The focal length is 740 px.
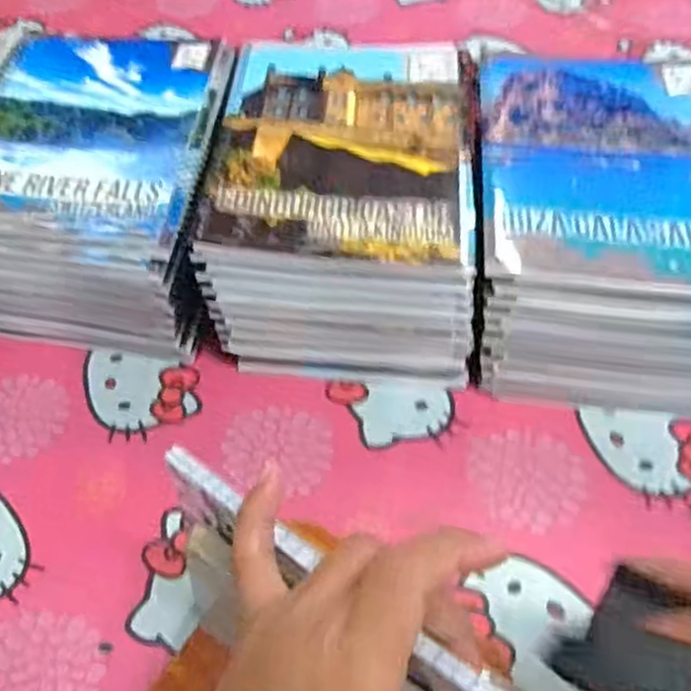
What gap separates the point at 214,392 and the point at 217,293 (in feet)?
0.261

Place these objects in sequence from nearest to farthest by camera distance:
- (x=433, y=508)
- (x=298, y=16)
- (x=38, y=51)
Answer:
1. (x=433, y=508)
2. (x=38, y=51)
3. (x=298, y=16)

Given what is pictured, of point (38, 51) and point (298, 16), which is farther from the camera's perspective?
point (298, 16)

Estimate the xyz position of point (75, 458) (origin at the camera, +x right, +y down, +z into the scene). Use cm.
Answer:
(-17.0, 7.0, 44.6)

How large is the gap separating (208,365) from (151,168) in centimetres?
13.8

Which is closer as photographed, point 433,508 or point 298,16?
point 433,508

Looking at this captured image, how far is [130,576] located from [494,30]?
615mm

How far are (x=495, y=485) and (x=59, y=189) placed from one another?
0.312 metres

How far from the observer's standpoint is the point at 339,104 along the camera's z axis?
1.540 feet

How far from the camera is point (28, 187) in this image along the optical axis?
0.415 metres

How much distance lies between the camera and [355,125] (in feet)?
1.503

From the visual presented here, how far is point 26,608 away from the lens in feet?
1.296

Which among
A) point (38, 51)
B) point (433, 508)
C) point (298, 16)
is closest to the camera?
point (433, 508)

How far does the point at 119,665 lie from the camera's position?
1.263 feet

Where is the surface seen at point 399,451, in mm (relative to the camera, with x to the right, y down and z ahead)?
(29, 63, 465)

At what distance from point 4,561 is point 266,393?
18.5cm

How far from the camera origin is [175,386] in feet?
1.577

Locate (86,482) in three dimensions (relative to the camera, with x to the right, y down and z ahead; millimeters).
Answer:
(-160, 83, 438)

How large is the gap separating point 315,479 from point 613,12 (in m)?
0.586

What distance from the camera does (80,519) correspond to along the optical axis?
1.392ft

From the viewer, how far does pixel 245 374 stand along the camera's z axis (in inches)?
19.11

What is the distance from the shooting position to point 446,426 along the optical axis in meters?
0.474
